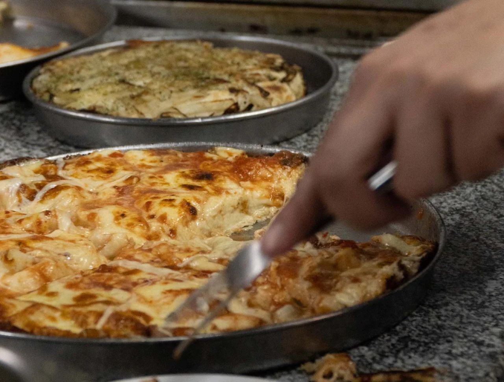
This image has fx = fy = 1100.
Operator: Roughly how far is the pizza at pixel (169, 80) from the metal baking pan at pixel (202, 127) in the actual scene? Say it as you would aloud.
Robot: sixteen centimetres
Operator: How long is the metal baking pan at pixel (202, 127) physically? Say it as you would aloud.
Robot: twenty-nine centimetres
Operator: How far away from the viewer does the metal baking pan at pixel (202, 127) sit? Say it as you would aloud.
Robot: one hundred seven centimetres
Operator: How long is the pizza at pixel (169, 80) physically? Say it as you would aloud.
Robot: thirty centimetres
